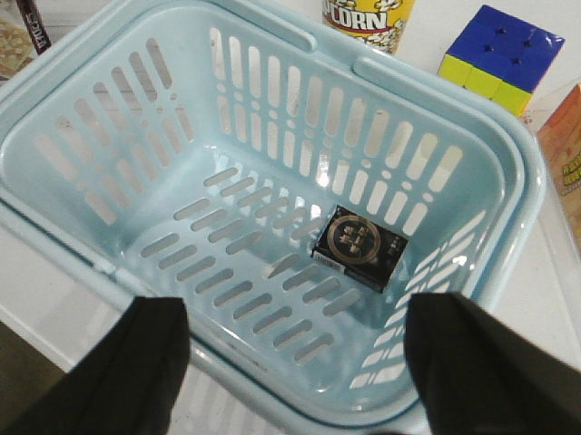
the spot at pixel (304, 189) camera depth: 45.7 cm
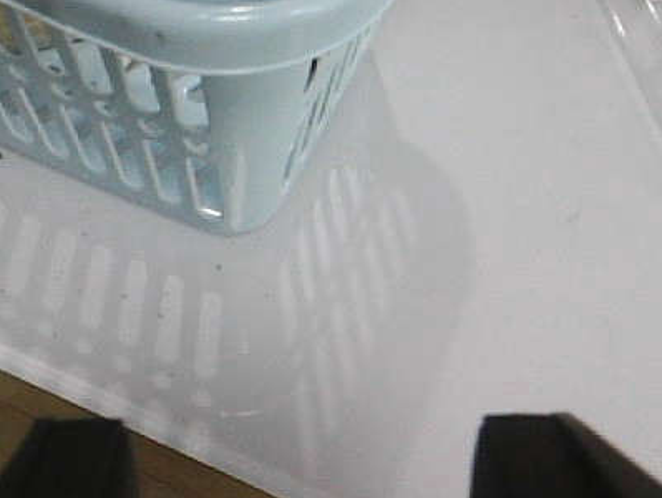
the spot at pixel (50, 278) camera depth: 37.8 cm
